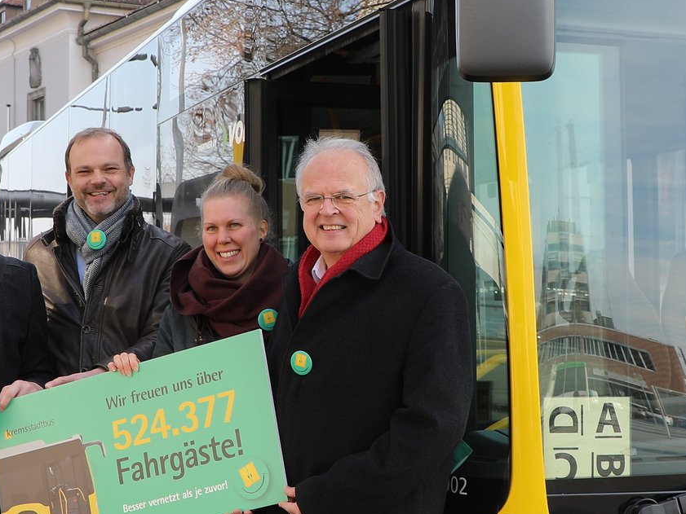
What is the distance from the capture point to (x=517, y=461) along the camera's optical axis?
10.2 ft

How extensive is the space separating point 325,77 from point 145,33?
32212mm

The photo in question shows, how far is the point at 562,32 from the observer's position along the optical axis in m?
3.22

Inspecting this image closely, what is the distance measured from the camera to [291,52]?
4395 millimetres

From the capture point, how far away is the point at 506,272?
3164 mm

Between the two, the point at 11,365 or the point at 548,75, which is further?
the point at 11,365

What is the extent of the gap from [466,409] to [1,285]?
63.1 inches

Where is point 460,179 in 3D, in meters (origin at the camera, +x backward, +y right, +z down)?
(-3.29, 0.28, -0.18)

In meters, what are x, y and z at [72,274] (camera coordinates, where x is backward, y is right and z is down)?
(-4.42, -0.84, 0.06)

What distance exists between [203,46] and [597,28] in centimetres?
265

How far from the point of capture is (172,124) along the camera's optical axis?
6.22 meters

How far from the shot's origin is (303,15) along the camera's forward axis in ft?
14.0

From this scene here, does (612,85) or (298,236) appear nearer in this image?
(612,85)

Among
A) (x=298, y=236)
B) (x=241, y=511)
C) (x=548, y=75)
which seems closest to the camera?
(x=548, y=75)

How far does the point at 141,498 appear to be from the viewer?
12.3 ft

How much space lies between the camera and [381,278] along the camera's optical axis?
3.27 m

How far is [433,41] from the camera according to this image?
3383 millimetres

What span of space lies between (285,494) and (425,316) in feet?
1.90

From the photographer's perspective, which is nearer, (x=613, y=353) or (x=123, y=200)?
(x=613, y=353)

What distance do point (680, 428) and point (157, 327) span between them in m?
1.68

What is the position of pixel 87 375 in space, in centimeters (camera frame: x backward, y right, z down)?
(-390, -70, 33)

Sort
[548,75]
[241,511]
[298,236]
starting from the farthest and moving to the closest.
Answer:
[298,236] > [241,511] > [548,75]

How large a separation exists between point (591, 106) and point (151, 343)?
1.56 meters
